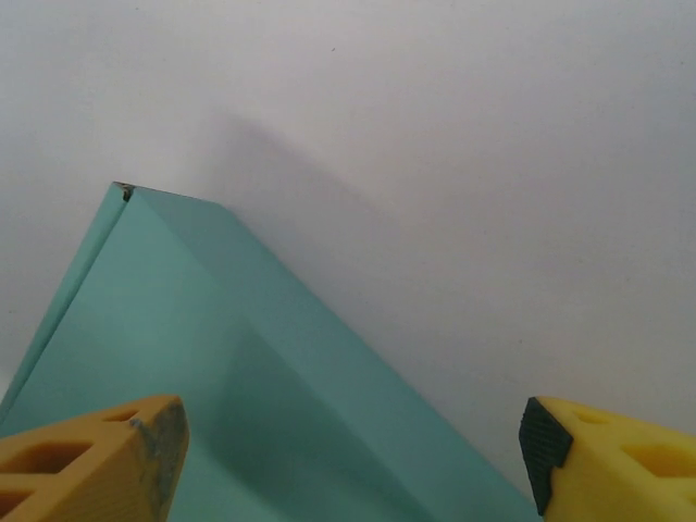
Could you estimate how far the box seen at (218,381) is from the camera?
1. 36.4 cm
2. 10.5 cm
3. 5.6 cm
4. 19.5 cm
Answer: 2.
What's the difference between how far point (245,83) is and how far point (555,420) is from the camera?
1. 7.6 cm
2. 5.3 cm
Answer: 1.
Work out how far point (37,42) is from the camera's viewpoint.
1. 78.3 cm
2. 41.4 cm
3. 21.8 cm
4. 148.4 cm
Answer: 3.
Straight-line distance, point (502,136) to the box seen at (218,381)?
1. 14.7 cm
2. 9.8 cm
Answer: 2.
